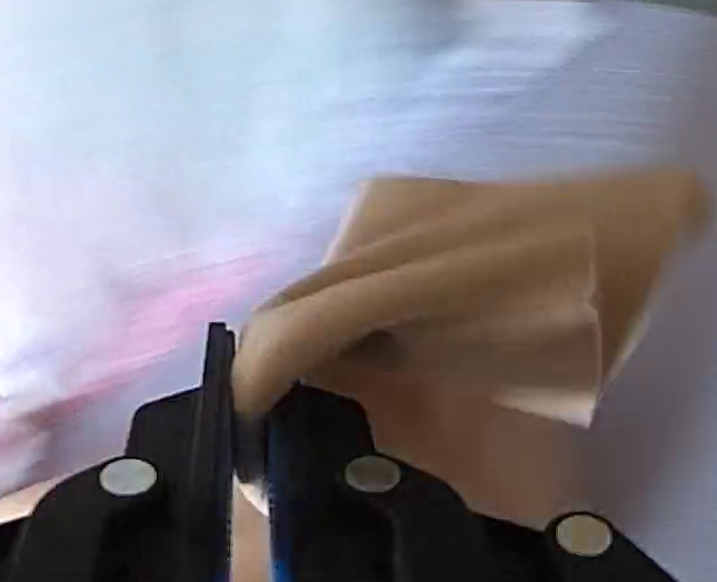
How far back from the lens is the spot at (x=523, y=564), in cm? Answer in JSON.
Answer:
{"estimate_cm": 7.5}
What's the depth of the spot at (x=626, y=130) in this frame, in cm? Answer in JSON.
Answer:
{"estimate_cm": 34.0}
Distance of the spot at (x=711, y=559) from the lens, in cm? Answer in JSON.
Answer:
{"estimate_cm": 19.7}
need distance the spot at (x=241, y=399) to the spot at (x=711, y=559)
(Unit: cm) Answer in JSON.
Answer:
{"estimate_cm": 18.7}
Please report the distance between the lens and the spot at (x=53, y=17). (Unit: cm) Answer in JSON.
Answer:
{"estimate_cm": 28.2}
